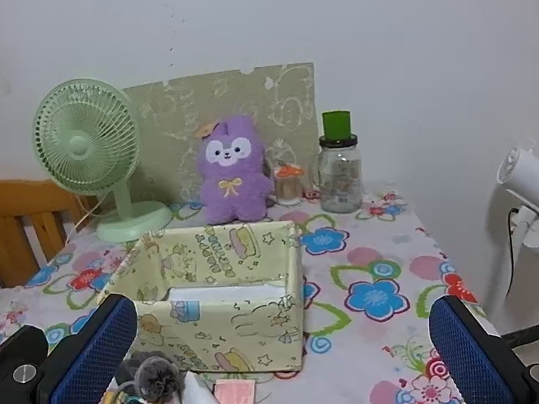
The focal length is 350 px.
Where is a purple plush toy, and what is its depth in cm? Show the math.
Position in the image: (236, 188)
Opposite edges: (199, 172), (262, 166)
Size in the image = √((262 - 199)² + (172 - 166)²) = 63 px
True size ≈ 12.5 cm
Depth = focal length × true size / size in the image = 350 × 12.5 / 63 = 69.4 cm
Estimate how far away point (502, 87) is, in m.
0.705
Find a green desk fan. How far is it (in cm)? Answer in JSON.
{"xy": [84, 126], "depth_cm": 52.0}
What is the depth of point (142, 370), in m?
0.263
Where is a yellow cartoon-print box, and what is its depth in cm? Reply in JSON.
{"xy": [221, 291], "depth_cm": 44.1}
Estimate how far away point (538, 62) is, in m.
0.676
